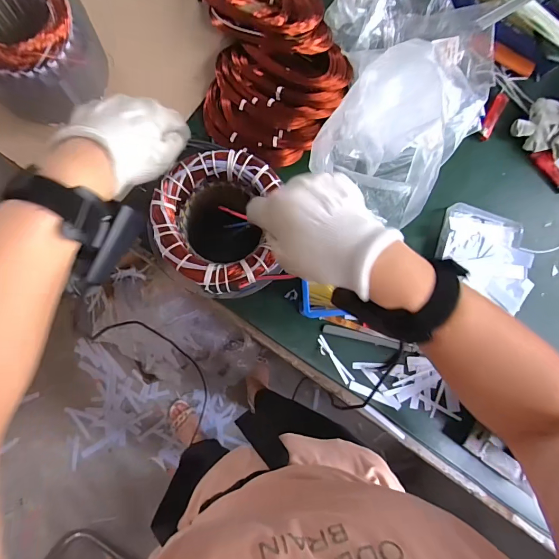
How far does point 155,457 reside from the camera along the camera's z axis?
124.6 centimetres

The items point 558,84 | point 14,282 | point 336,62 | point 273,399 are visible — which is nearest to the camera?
point 14,282

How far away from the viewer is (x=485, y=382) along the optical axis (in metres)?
0.264

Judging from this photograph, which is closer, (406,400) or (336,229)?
(336,229)

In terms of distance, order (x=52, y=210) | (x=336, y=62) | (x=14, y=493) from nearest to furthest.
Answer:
(x=52, y=210) → (x=336, y=62) → (x=14, y=493)

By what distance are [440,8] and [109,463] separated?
1.489 meters

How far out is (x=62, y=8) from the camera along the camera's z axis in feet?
1.298

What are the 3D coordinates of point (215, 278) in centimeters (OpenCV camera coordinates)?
(-6.2, -0.1, 35.2)

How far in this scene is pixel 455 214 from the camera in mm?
576

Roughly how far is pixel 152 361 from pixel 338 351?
67.8 centimetres

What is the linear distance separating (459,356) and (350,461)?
0.241 meters

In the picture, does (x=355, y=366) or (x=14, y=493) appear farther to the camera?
(x=14, y=493)

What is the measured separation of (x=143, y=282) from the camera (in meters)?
1.068

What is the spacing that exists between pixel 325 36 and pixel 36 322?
56.0 centimetres

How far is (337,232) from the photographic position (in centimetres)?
25.0

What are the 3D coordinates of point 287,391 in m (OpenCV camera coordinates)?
(0.027, 0.388, 1.268)

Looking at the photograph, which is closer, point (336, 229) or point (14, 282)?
point (14, 282)

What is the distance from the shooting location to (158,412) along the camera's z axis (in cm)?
126.0

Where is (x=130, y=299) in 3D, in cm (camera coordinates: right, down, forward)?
(-43.1, 5.7, 106.2)

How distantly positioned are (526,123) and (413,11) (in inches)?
9.96

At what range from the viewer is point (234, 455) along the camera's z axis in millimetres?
467

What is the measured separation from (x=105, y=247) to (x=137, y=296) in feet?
2.704

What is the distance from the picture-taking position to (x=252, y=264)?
35.8cm
